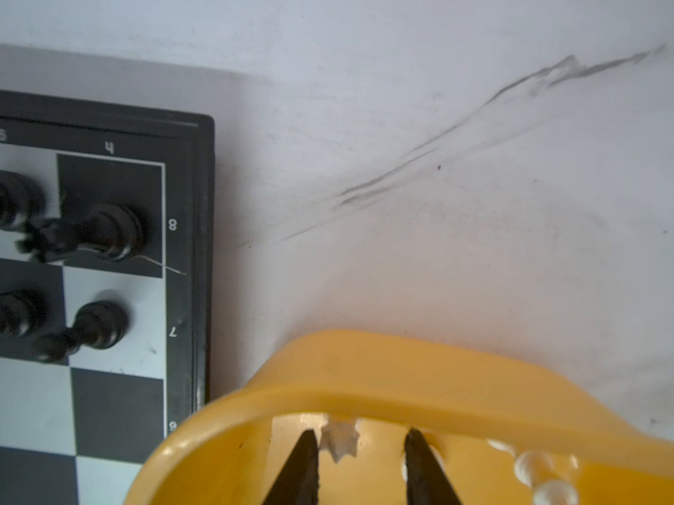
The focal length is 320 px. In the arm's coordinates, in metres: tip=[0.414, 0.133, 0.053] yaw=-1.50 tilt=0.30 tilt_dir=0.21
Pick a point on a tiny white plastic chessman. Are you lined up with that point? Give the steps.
Tiny white plastic chessman: pixel (556, 499)
Spot straight below the gripper: (359, 379)
Error right in the image: about 0.059 m
Error up in the image: about -0.012 m
Image right, in the arm's axes = (cos(yaw), sin(yaw)) = (cos(-1.50), sin(-1.50)) = (0.071, -0.997)
Image up, in the arm's axes = (-sin(yaw), cos(yaw)) = (0.997, 0.071)
Move = error right * image right + error up * image up = 0.059 * (0.071, -0.997) + (-0.012) * (0.997, 0.071) = (-0.008, -0.060) m
Goal = tip + move = (0.414, 0.133) + (-0.008, -0.060) = (0.406, 0.073) m
Distance to move = sqrt((-0.008)^2 + (-0.060)^2) = 0.061 m
Lined up (within 0.02 m)? 0.061 >= 0.02, so no
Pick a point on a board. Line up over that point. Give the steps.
Board: pixel (38, 438)
Spot straight below the gripper: (359, 379)
Error right in the image: about -0.123 m
Error up in the image: about -0.016 m
Image right, in the arm's axes = (cos(yaw), sin(yaw)) = (cos(-1.50), sin(-1.50)) = (0.071, -0.997)
Image up, in the arm's axes = (-sin(yaw), cos(yaw)) = (0.997, 0.071)
Move = error right * image right + error up * image up = -0.123 * (0.071, -0.997) + (-0.016) * (0.997, 0.071) = (-0.025, 0.121) m
Goal = tip + move = (0.414, 0.133) + (-0.025, 0.121) = (0.389, 0.254) m
Distance to move = sqrt((-0.025)^2 + 0.121^2) = 0.124 m
Lined up before moving (within 0.02 m)? 0.124 >= 0.02, so no
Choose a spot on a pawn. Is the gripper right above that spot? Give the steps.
Pawn: pixel (98, 328)
Spot straight below the gripper: (359, 379)
Error right in the image: about -0.084 m
Error up in the image: about 0.030 m
Image right, in the arm's axes = (cos(yaw), sin(yaw)) = (cos(-1.50), sin(-1.50)) = (0.071, -0.997)
Image up, in the arm's axes = (-sin(yaw), cos(yaw)) = (0.997, 0.071)
Move = error right * image right + error up * image up = -0.084 * (0.071, -0.997) + 0.030 * (0.997, 0.071) = (0.024, 0.086) m
Goal = tip + move = (0.414, 0.133) + (0.024, 0.086) = (0.438, 0.219) m
Distance to move = sqrt(0.024^2 + 0.086^2) = 0.089 m
Lined up (within 0.02 m)? 0.089 >= 0.02, so no
